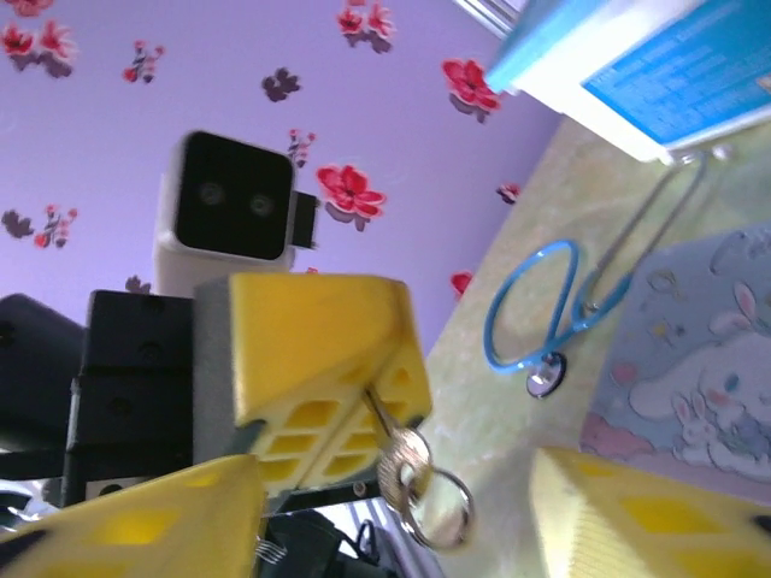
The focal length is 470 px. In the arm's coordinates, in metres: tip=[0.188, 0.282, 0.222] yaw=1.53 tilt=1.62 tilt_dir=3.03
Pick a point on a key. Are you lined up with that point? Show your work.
Key: pixel (405, 466)
Spot straight below the gripper: (397, 473)
Offset right in the picture ≈ 0.001 m
Offset up in the picture ≈ 0.002 m
Picture right, in the arm's axes = (cos(yaw), sin(yaw)) = (cos(1.53), sin(1.53)) = (0.041, 0.999)
Picture up, in the arm's axes = (-sin(yaw), cos(yaw)) = (-0.999, 0.041)
Move = offset right * picture right + offset up * picture up = 0.001 * (0.041, 0.999) + 0.002 * (-0.999, 0.041) = (-0.002, 0.001) m
New position = tip + move = (0.188, 0.282) + (-0.002, 0.001) = (0.186, 0.283) m
Length of the move = sqrt((-0.002)^2 + 0.001^2) = 0.002 m
Lined up (within 0.02 m)? 0.002 < 0.02, so yes
